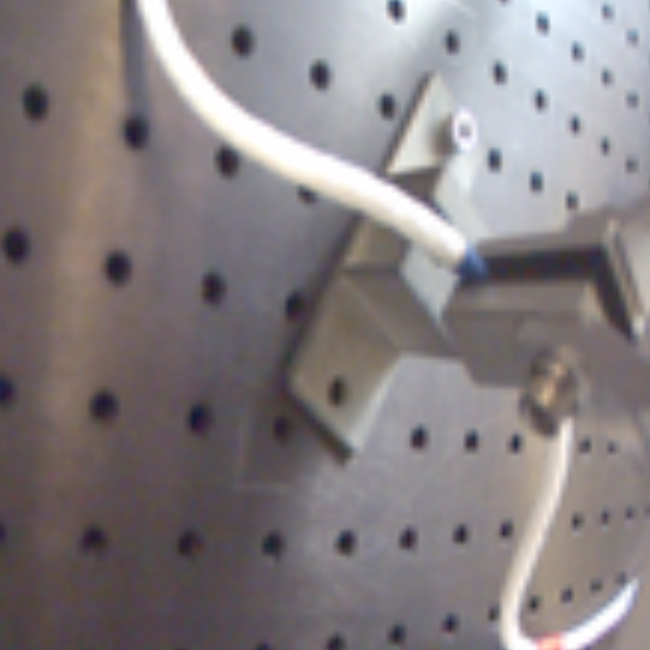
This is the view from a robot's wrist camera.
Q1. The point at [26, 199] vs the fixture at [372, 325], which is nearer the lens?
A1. point at [26, 199]

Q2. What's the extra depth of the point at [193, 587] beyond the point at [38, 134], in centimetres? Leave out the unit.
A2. 2.5

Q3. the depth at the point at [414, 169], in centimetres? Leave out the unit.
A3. 17.0

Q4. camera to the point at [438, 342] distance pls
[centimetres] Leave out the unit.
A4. 16.8

